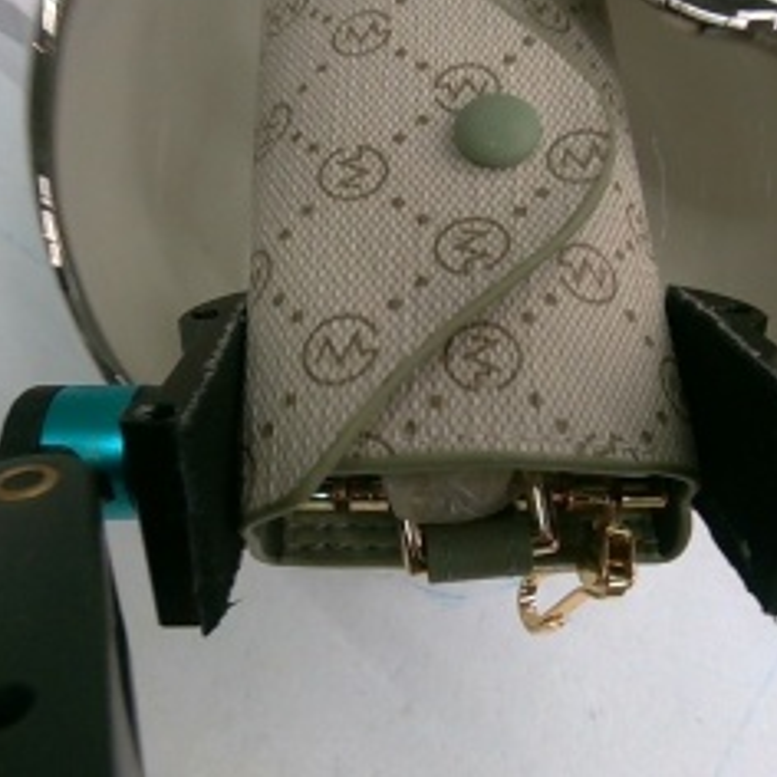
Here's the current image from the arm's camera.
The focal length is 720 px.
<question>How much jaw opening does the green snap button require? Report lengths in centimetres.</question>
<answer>approximately 1.2 cm</answer>
